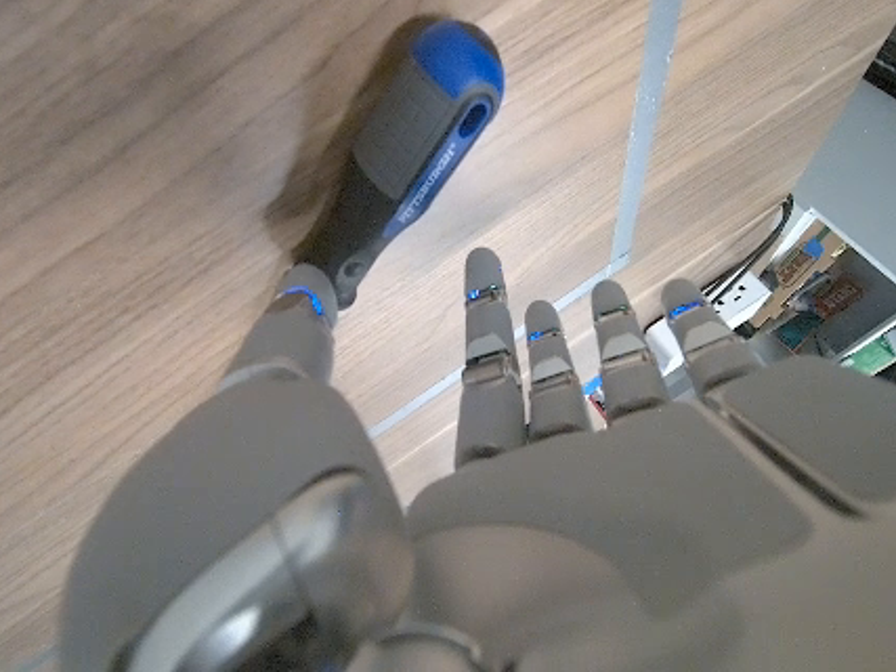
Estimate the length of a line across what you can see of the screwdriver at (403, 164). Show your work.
Physical span: about 3.3 cm
Endpoints: (357, 137), (442, 187)
Apparent span = sqrt((442 - 357)^2 + (187 - 137)^2) = 99 px
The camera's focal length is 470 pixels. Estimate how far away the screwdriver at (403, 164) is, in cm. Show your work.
Depth = focal length * physical span / apparent span = 470 * 3.3 / 99 = 15.7 cm
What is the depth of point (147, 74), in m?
0.125
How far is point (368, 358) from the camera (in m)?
0.287
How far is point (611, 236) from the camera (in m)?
0.335
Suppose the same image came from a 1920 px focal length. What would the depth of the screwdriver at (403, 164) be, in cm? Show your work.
Depth = focal length * physical span / apparent span = 1920 * 3.3 / 99 = 64.0 cm
